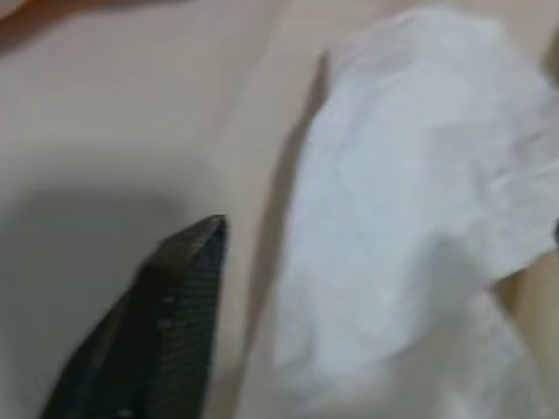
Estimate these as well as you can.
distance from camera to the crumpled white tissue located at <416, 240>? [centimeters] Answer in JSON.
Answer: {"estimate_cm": 15.4}
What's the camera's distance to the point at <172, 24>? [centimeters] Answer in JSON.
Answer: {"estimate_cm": 17.7}
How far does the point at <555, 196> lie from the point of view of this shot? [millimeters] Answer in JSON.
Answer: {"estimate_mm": 159}
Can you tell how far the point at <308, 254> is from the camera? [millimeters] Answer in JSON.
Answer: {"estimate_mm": 152}
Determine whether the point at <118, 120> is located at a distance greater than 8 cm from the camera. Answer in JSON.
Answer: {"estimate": true}
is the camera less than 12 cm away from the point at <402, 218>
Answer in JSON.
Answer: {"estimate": false}
